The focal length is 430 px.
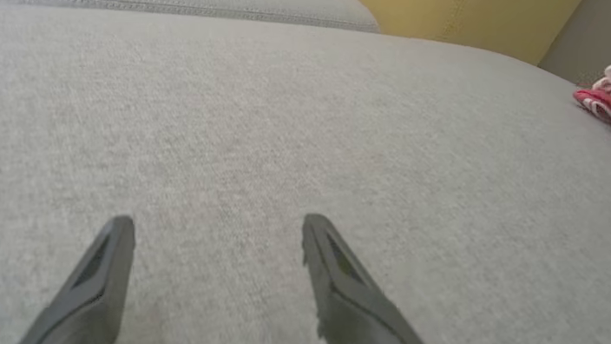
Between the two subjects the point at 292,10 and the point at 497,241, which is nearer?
the point at 497,241

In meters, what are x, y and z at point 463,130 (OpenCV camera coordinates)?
(0.086, -0.023, 0.261)

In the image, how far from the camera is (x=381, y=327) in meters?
0.08

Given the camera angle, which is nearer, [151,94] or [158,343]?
[158,343]

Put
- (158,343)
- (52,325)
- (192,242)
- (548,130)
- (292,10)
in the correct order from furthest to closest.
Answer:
(292,10), (548,130), (192,242), (158,343), (52,325)

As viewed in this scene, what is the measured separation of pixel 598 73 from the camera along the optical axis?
2.725 ft

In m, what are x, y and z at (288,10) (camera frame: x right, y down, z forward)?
(-0.024, -0.212, 0.577)

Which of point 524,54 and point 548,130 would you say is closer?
point 548,130

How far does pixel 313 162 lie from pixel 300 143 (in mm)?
12

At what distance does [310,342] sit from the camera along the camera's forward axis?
111mm

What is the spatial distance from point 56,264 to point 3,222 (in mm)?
21

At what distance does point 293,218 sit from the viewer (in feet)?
0.48

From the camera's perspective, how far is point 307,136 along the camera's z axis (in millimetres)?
193

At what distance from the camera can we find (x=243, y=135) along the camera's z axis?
17.5 centimetres

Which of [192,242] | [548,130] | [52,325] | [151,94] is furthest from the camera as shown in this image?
[548,130]

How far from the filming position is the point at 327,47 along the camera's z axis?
1.052 ft

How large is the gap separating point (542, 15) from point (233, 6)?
1.730 ft

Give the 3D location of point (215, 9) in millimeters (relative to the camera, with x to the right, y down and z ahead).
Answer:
(-108, -195, 510)

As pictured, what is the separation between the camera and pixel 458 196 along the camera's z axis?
19.7 centimetres

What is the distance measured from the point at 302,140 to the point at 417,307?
84 mm

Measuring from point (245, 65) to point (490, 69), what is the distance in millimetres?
266

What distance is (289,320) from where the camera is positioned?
114mm

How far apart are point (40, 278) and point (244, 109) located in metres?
0.12
